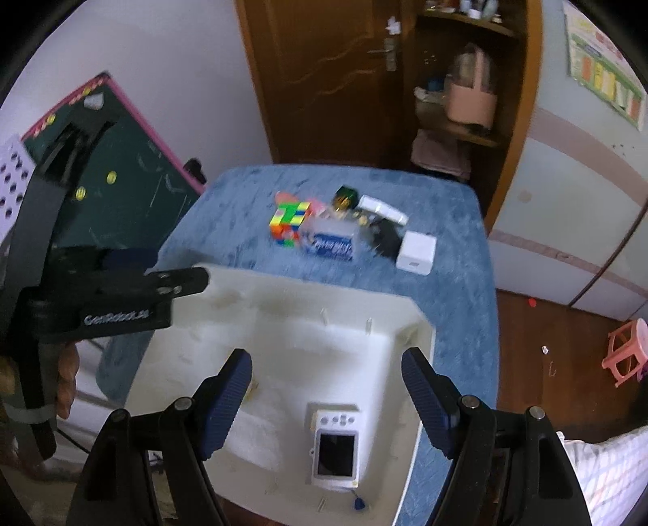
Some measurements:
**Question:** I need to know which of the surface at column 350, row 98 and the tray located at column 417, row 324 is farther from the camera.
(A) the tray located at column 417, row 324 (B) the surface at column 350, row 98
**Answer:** B

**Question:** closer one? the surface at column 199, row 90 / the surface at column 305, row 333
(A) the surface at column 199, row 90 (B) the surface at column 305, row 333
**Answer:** B

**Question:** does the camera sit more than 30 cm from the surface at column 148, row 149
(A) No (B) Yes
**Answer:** B

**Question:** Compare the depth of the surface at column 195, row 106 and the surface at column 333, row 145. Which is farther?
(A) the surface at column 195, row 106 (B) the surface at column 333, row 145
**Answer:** B

